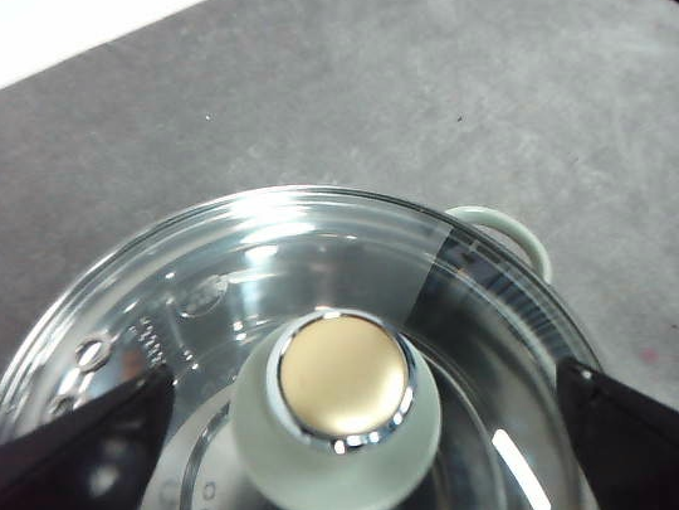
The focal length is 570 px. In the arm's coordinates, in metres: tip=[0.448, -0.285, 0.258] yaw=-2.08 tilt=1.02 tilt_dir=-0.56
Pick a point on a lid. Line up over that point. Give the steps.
Lid: pixel (318, 377)
Where the gripper would land: (355, 444)
Offset right in the picture ~ -0.011 m
Offset up in the picture ~ 0.020 m
Picture right, in the arm's axes = (cos(yaw), sin(yaw)) = (cos(-2.08), sin(-2.08)) = (-0.487, -0.873)
Picture up, in the arm's axes = (-sin(yaw), cos(yaw)) = (0.873, -0.487)
Move = offset right * picture right + offset up * picture up = -0.011 * (-0.487, -0.873) + 0.020 * (0.873, -0.487) = (0.023, 0.000) m
New position = tip + move = (0.448, -0.285) + (0.023, 0.000) = (0.471, -0.285) m
Distance to move = sqrt(0.023**2 + 0.000**2) = 0.023 m
Lined up before the move (within 0.02 m)? 0.023 >= 0.02, so no
